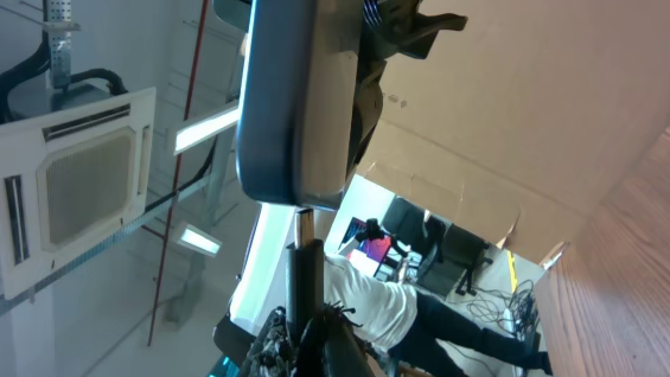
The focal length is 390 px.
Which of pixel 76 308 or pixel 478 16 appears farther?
pixel 76 308

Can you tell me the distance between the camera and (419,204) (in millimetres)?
876

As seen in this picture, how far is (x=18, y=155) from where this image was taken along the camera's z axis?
148.5cm

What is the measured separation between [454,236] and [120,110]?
273.5cm

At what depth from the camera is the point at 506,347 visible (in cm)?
209.3

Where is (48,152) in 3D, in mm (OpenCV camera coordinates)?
(-1248, -157, 1602)

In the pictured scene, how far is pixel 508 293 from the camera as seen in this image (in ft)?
8.890

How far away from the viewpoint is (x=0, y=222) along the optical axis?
1538mm

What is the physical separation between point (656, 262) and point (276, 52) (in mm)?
726

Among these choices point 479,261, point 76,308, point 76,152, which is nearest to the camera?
point 76,152

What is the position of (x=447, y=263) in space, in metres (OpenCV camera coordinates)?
(0.992, 0.665, 3.441)

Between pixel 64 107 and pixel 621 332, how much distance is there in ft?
6.799

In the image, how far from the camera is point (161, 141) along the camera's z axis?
115.49 inches

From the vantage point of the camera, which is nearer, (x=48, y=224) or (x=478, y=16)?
(x=478, y=16)

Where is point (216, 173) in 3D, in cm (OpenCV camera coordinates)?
(-107.3, -13.4, 343.7)

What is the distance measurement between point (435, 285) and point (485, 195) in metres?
2.851

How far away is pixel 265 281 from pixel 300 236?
0.246 metres

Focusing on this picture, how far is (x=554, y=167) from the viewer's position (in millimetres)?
775

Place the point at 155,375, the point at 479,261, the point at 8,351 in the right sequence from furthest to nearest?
the point at 155,375, the point at 479,261, the point at 8,351

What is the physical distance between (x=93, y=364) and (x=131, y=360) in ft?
1.153

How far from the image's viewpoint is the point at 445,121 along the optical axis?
78.9cm

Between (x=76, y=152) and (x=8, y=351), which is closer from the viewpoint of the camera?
(x=76, y=152)

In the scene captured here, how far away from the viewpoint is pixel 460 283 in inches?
135.71
